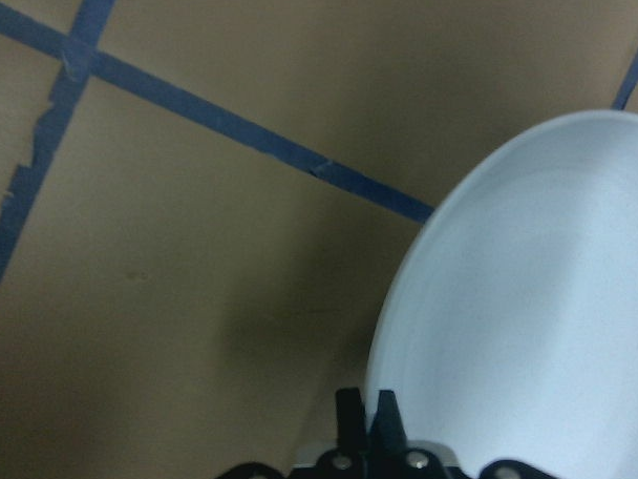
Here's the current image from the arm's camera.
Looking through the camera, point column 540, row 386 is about 0.211 m away.
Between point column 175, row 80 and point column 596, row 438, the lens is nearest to point column 175, row 80.
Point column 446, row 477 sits 0.107 m from the camera.
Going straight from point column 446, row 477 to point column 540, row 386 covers 0.125 m.
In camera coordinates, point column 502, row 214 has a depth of 0.189 m.
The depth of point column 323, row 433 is 0.198 m.
